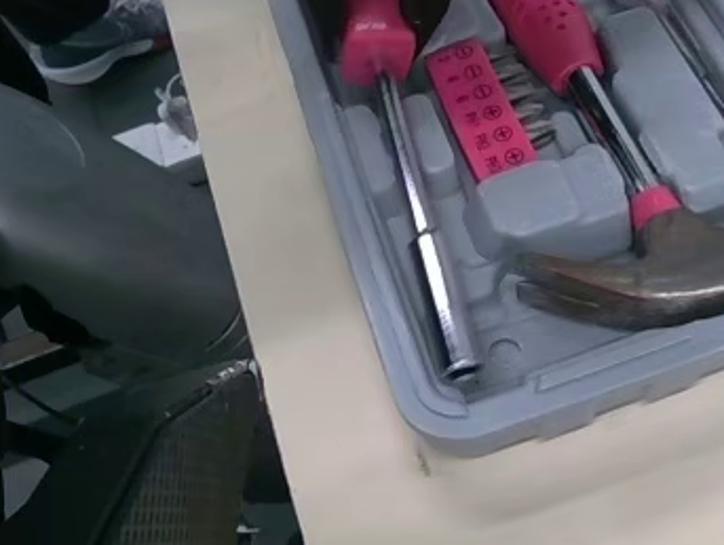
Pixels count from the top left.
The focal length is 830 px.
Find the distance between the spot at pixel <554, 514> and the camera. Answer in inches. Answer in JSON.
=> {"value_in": 6.8}
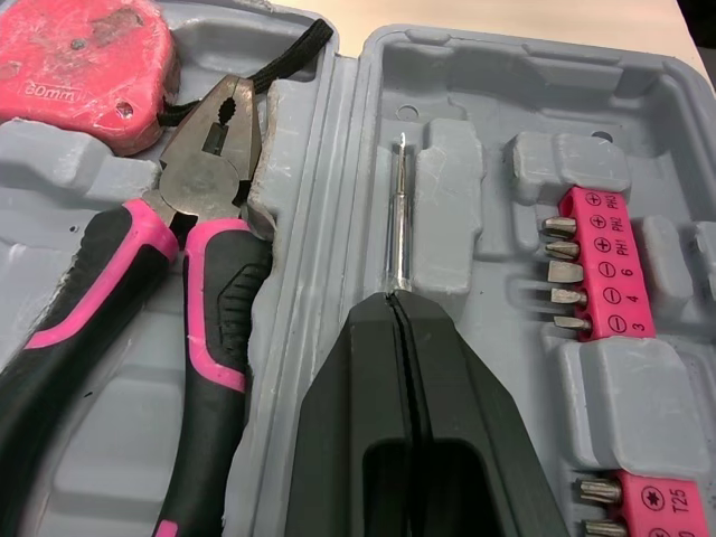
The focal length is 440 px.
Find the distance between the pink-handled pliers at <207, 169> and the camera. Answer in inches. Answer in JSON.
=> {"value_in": 4.9}
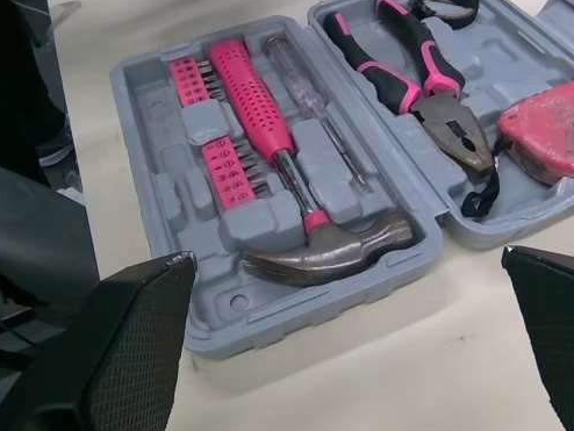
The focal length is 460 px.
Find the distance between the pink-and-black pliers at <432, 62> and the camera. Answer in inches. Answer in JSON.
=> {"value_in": 10.1}
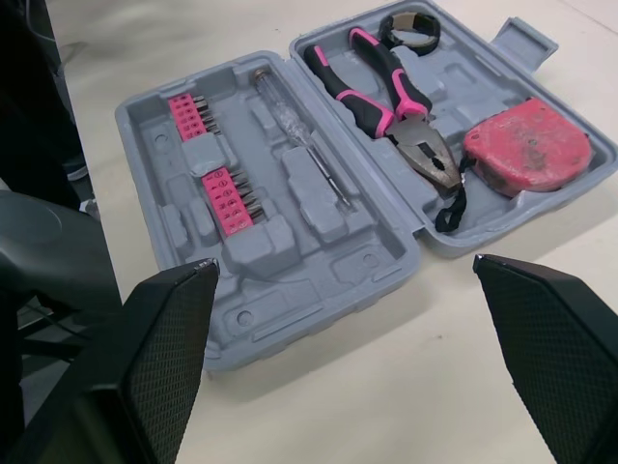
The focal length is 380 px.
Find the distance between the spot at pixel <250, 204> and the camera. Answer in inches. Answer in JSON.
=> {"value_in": 8.5}
